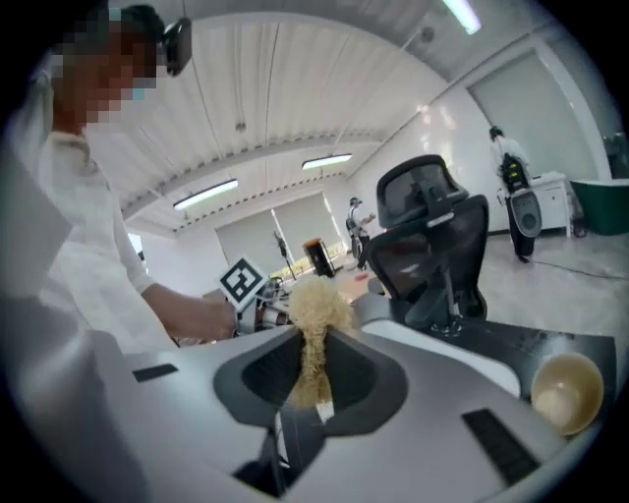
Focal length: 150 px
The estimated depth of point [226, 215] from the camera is 3.51 m.
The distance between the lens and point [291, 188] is 4.03 m.
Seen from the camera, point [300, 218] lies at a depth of 4.14 m.
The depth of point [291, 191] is 4.03 m.
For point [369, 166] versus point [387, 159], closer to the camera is point [387, 159].
